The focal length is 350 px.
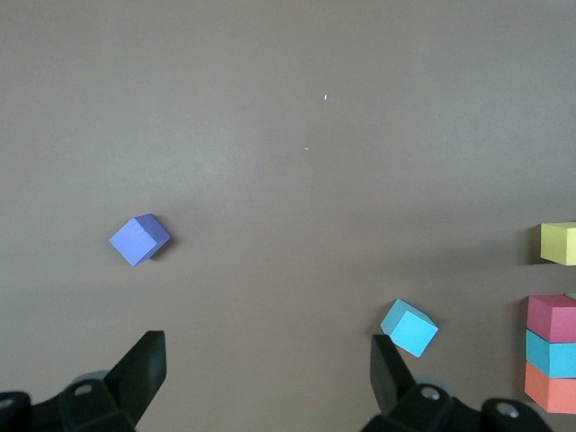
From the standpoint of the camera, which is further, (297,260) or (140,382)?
(297,260)

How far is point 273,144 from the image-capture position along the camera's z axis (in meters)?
0.60

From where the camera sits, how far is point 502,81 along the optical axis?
57.1 cm

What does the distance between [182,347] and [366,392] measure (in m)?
0.35

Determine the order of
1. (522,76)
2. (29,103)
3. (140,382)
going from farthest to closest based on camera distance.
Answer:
(29,103)
(522,76)
(140,382)

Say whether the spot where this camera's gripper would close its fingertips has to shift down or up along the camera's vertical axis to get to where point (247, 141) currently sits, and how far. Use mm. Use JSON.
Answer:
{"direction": "up", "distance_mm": 197}

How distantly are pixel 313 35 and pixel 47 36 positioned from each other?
1.502 ft

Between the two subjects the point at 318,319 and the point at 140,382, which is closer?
the point at 140,382

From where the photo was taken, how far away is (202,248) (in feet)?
2.05

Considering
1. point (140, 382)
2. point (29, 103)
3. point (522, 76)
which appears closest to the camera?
point (140, 382)

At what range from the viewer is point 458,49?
56.8 cm

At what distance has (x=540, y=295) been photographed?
0.61m

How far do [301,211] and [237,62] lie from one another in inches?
10.83

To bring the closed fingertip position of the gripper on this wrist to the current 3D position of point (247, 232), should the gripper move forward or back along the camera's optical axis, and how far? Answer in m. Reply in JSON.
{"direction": "forward", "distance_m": 0.454}

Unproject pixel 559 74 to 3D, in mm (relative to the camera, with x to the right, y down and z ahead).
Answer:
(439, -238, 566)

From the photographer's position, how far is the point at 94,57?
1.956ft

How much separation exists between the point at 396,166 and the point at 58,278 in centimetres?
64.5

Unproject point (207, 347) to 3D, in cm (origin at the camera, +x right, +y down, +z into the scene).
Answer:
(-15.5, 23.8, 64.6)

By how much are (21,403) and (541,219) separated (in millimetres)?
710

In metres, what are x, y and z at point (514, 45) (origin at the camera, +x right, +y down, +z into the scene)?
(0.364, -0.284, 0.564)

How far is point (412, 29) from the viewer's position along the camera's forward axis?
1.864 ft

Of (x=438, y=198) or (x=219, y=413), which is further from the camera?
(x=219, y=413)

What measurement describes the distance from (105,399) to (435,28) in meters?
0.66

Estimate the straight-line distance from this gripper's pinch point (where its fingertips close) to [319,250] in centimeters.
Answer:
45.6

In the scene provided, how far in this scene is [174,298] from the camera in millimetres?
638

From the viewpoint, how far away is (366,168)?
596mm

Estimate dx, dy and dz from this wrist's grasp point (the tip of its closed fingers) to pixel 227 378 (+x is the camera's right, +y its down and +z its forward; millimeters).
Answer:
(-109, 235, 487)
